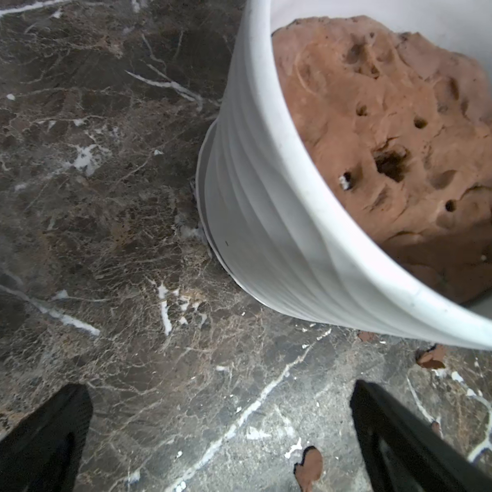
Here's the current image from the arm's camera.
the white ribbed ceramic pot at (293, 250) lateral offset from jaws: Right: 2.8 cm
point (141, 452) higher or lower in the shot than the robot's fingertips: Lower
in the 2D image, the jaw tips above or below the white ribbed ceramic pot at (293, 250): Below
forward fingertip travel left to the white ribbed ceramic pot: 2.9 cm
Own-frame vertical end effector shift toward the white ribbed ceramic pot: Up
